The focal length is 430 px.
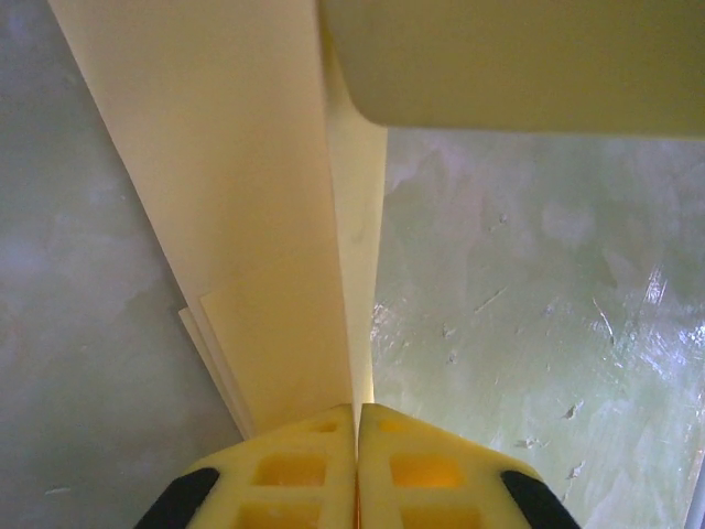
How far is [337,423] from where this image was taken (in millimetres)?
80

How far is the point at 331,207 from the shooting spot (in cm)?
9.6

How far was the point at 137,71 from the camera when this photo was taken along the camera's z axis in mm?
79

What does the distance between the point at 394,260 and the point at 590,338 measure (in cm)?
7.9

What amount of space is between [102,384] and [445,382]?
0.08m

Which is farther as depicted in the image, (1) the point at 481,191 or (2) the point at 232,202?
(1) the point at 481,191

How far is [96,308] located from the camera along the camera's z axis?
0.247 ft

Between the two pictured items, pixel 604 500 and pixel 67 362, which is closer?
pixel 67 362

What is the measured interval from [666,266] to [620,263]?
0.101 feet

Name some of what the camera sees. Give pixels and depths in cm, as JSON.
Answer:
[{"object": "folded yellow paper", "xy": [253, 222], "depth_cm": 8.7}]

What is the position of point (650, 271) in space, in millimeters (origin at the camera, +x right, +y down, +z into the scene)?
(110, 3, 159)

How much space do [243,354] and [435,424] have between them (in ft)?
0.17

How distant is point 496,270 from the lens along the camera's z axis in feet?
0.40

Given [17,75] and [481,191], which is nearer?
[17,75]

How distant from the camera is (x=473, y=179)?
120 millimetres

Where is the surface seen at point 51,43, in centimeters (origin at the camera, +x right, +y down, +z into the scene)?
(-5.3, -3.9, 7.5)

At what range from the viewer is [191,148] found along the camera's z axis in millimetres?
83

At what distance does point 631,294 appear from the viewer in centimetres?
15.2
